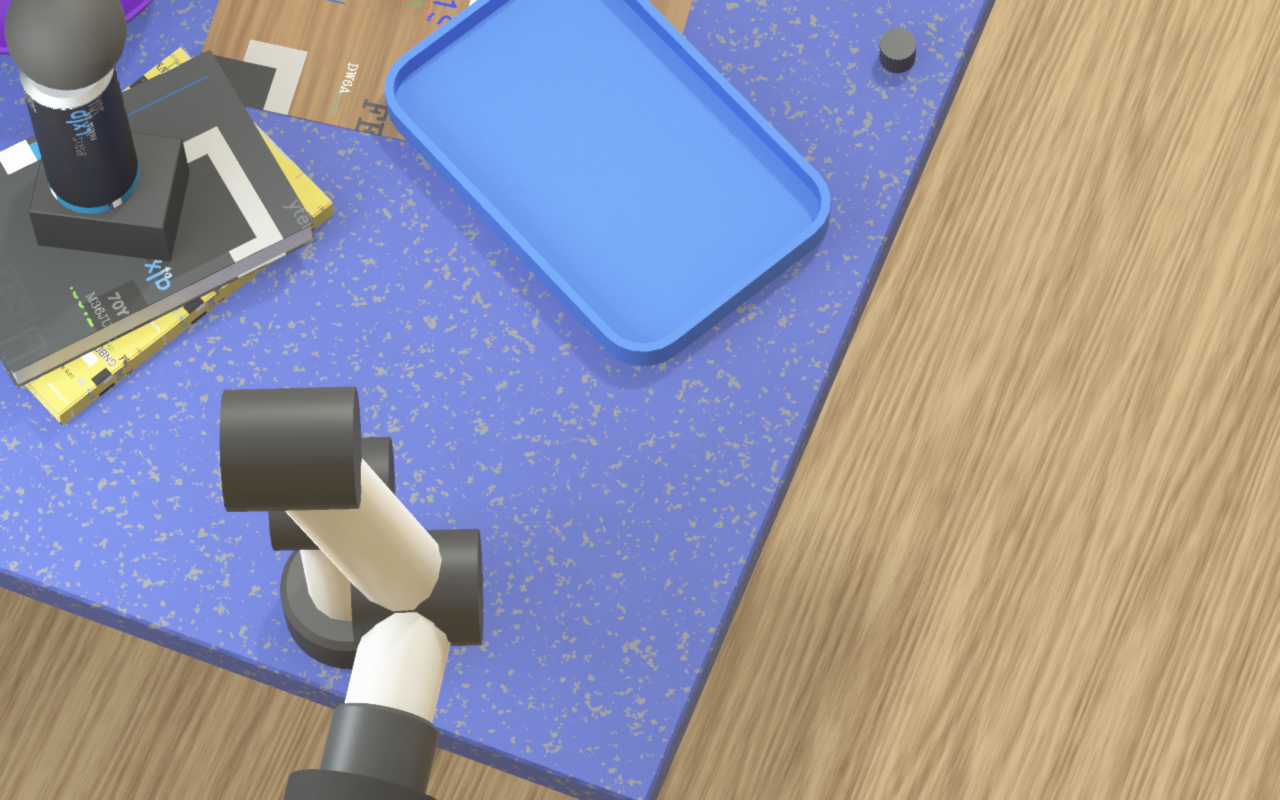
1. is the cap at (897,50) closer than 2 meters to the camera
No.
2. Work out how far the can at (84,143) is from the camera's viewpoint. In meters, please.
2.88 meters.
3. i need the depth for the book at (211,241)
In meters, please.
3.00 meters.
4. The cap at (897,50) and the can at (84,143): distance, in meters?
0.50 meters.
